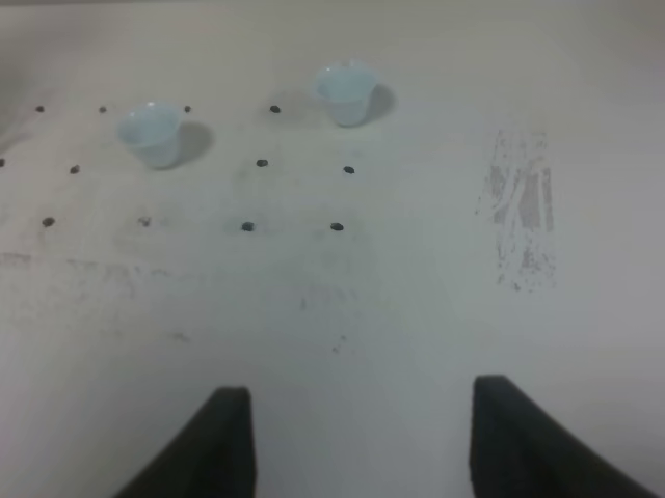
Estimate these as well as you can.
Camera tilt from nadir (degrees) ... 40
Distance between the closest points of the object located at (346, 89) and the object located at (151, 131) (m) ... 0.115
